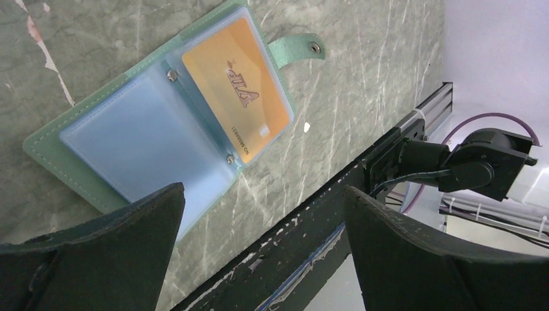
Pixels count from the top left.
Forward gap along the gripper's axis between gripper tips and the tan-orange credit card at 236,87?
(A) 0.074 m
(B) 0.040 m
(A)
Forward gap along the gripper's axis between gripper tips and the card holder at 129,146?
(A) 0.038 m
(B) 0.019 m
(B)
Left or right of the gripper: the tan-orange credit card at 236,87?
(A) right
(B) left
(B)
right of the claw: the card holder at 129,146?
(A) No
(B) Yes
(A)
